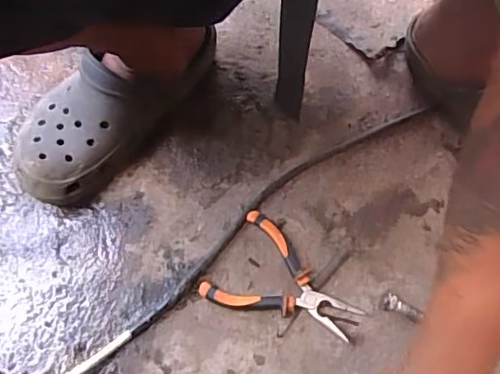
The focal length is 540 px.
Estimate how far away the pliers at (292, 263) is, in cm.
50.8
